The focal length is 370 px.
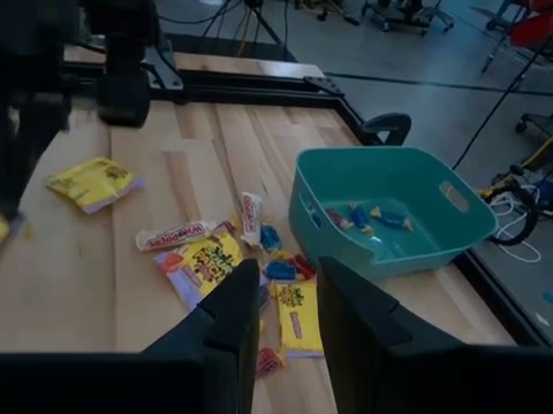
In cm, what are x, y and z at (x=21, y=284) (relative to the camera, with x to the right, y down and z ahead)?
(-21.8, 6.6, 29.9)

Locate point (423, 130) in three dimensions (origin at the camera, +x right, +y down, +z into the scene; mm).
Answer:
(1016, -536, 2721)

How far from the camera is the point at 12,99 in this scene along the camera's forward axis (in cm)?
24.5

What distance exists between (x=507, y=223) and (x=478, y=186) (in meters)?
0.376

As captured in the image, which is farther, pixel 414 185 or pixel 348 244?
pixel 414 185

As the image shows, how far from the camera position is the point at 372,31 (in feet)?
13.728

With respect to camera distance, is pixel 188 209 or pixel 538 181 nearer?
pixel 188 209

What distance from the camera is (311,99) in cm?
66.4

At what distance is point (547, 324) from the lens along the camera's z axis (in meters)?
1.649

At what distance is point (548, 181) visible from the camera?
2.472 m

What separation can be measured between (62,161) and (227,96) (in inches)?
11.18

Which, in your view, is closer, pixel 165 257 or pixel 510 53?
pixel 165 257

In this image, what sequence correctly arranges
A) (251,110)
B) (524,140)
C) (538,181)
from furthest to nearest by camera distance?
(524,140)
(538,181)
(251,110)

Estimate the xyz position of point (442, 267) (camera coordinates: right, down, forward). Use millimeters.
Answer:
(194, 71, 460)

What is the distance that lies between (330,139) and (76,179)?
15.01 inches

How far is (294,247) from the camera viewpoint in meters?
0.415

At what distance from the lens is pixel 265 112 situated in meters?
0.621

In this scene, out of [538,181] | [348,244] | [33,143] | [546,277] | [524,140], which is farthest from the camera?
[524,140]

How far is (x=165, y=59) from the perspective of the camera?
0.594 meters

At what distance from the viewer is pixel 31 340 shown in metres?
0.271

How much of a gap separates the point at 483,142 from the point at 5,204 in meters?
3.081

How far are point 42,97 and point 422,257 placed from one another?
0.361 metres

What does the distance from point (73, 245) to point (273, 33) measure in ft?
10.006
